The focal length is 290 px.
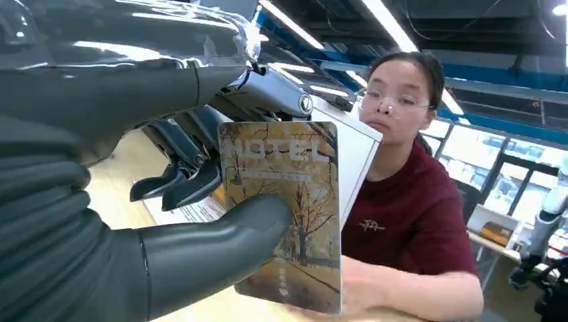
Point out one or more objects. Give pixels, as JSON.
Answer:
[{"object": "card", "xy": [312, 218]}]

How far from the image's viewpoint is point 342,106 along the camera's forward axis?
0.437 m
